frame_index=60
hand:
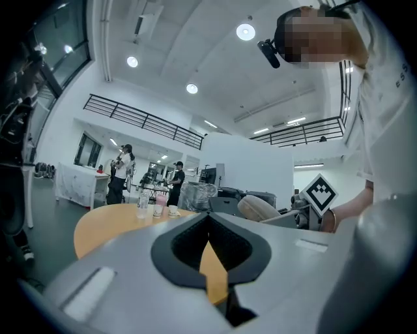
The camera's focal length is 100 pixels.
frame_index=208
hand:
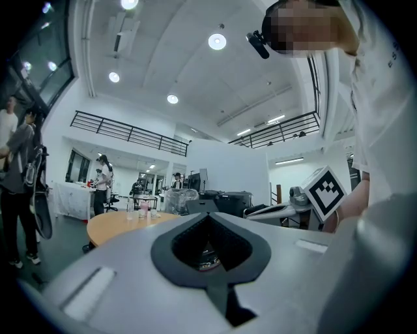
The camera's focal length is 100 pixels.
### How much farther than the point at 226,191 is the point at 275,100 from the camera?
1.74 m

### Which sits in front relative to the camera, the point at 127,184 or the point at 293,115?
The point at 293,115

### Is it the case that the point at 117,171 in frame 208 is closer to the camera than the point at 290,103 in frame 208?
No

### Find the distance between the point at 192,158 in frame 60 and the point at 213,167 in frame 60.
1.99 m

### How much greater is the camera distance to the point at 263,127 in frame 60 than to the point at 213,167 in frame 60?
3.01 m

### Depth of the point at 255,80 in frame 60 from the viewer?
3.66 m

